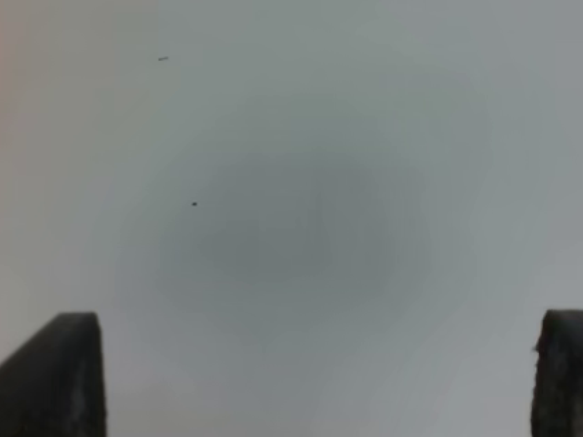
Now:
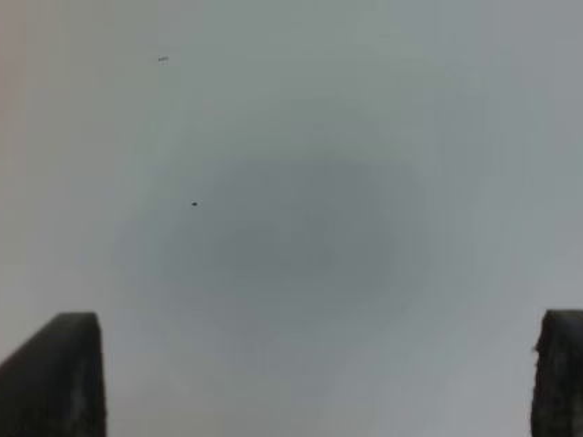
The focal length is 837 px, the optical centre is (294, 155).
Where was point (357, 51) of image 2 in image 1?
[360, 52]
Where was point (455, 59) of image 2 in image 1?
[457, 60]
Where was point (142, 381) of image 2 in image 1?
[149, 380]
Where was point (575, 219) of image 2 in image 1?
[577, 219]
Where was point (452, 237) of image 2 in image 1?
[455, 237]
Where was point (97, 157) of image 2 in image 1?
[102, 158]
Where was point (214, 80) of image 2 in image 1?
[218, 81]
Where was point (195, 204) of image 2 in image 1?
[194, 204]
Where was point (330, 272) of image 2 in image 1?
[334, 272]
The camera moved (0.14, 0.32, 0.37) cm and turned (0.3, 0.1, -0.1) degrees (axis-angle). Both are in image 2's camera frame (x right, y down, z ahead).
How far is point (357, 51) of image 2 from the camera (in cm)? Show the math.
In image 1: (360, 52)
Lens distortion: small
Without the rotation = (360, 52) rotated by (-0.3, -0.1, 0.1) degrees = (359, 57)
Parallax in y = 57 - 51 = 6 px, too small to triangulate
Depth ≈ 55.3 cm
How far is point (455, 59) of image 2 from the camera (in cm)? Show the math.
In image 1: (457, 60)
Lens distortion: small
Without the rotation = (457, 60) rotated by (-0.3, -0.1, 0.1) degrees = (456, 65)
Parallax in y = 65 - 59 = 6 px, too small to triangulate
Depth ≈ 54.8 cm
